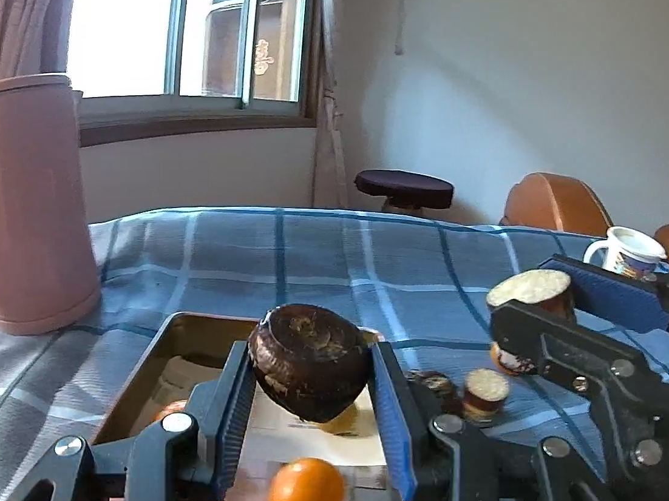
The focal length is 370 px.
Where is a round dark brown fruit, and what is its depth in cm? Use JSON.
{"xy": [309, 356], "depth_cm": 10.3}
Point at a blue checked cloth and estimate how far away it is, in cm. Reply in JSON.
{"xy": [427, 265], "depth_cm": 42.9}
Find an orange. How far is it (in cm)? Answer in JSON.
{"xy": [306, 493], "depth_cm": 14.5}
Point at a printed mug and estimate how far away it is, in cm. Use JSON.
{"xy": [626, 260], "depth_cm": 36.1}
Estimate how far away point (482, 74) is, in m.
2.094
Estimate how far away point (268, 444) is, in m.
0.203
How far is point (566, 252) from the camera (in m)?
0.462
